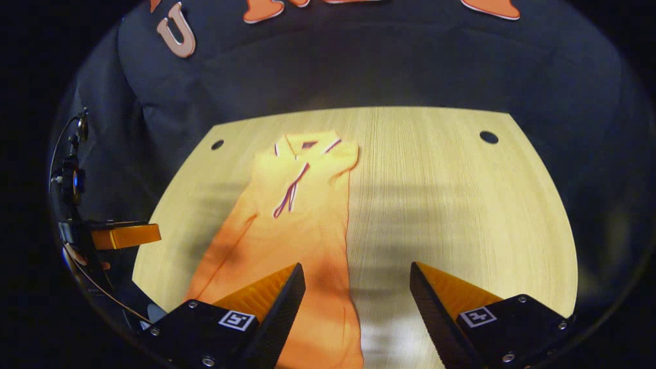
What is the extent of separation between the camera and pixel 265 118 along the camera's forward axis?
0.70m

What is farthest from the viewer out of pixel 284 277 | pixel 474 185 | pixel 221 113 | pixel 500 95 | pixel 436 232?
pixel 221 113

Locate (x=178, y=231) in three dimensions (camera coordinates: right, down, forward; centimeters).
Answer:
(-39.7, 14.0, 43.2)

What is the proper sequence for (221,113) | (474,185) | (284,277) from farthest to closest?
(221,113) → (474,185) → (284,277)

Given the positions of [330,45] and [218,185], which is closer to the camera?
[330,45]

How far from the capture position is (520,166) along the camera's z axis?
1.076ft

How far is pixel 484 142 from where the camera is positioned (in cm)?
40.4

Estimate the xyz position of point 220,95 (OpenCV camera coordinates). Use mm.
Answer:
(-389, -349, 607)

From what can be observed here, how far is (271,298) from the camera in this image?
0.10 m

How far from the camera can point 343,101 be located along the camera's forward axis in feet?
1.93

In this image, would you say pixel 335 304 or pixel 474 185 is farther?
pixel 474 185

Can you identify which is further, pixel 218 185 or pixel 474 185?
pixel 218 185

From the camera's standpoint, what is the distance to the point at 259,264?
0.32 m

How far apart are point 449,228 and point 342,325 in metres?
0.25

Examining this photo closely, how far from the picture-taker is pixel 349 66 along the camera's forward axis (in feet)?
1.53

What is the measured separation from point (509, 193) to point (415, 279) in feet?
1.15

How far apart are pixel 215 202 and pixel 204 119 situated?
1.434 ft

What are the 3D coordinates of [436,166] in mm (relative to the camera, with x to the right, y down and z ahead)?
(226, -42, 394)

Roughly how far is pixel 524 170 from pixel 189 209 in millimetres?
850

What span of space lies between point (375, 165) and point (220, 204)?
0.38 metres

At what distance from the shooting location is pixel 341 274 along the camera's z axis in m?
0.29

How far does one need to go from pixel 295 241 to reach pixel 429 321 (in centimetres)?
28.5

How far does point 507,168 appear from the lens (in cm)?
33.9
